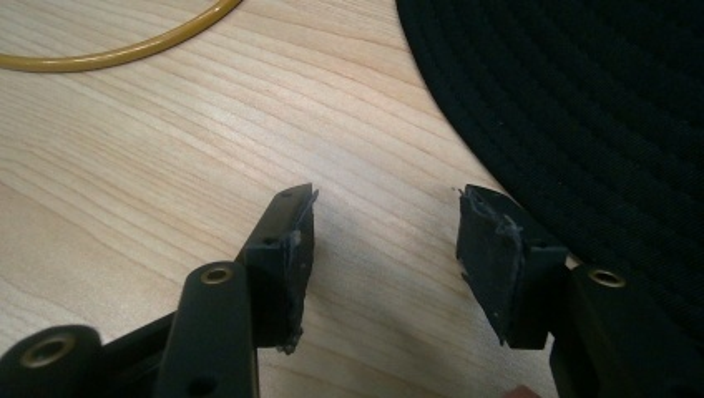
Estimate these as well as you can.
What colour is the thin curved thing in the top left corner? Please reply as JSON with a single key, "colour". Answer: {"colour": "yellow"}
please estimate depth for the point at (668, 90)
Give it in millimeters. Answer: 100 millimetres
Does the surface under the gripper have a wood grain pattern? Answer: Yes, a light wood grain.
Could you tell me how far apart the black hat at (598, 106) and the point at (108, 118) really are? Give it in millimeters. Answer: 168 millimetres
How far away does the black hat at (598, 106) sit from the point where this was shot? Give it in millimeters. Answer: 110 millimetres
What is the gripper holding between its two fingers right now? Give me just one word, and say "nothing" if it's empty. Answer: Nothing
